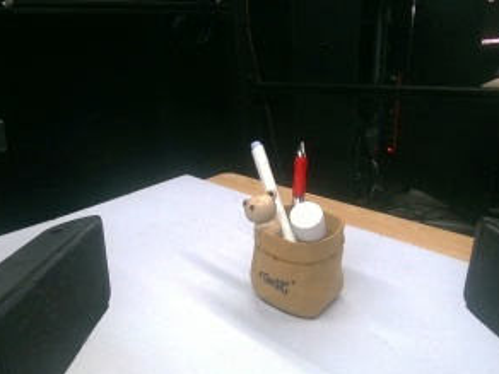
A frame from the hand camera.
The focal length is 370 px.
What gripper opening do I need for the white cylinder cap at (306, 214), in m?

0.024 meters or so.

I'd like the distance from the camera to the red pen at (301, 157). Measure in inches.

Maybe 13.9 inches.

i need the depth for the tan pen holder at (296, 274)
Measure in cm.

The depth is 30.3 centimeters.

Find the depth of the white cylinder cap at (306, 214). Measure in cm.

That's 28.3 centimeters.

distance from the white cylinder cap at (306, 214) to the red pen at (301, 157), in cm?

My estimate is 8.7 centimeters.

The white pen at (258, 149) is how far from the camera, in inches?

About 14.3 inches.

